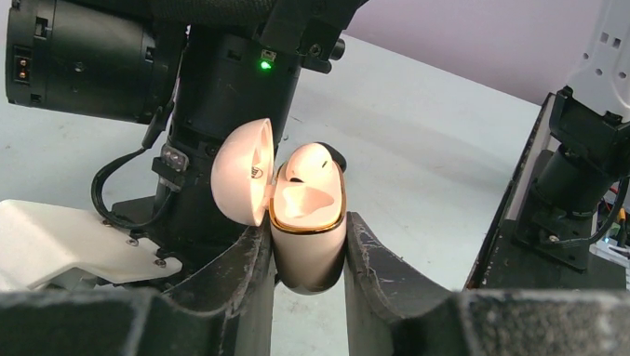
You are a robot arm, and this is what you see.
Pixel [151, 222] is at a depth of 20.1 cm.
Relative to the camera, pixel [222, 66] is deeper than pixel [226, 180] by 6.1 cm.
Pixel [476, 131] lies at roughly 56.3 cm from the camera.
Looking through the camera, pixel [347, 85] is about 61.8 cm away.
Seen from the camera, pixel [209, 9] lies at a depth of 15.2 cm.
